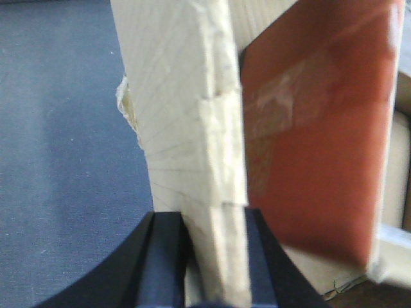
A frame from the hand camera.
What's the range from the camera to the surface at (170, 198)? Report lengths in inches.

5.2

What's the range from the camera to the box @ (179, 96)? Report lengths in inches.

3.9

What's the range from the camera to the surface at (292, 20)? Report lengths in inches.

7.5

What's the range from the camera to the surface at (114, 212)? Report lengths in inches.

19.7

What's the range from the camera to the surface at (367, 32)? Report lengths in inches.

5.2

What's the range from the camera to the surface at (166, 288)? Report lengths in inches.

2.8

